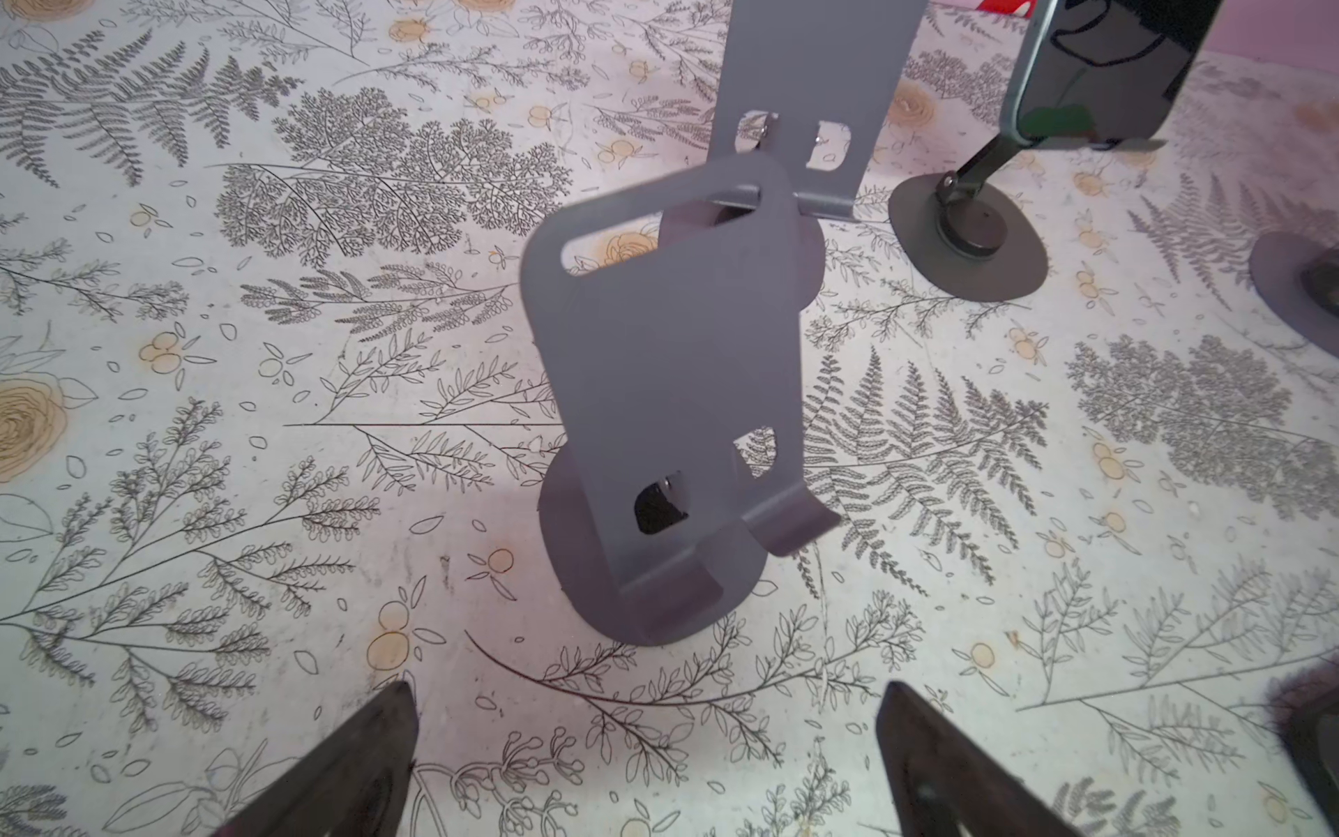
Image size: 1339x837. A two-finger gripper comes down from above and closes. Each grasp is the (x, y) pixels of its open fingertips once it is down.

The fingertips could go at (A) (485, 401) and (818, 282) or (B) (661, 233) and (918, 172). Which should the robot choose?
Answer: A

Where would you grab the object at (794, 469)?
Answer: [[506, 416], [816, 295]]

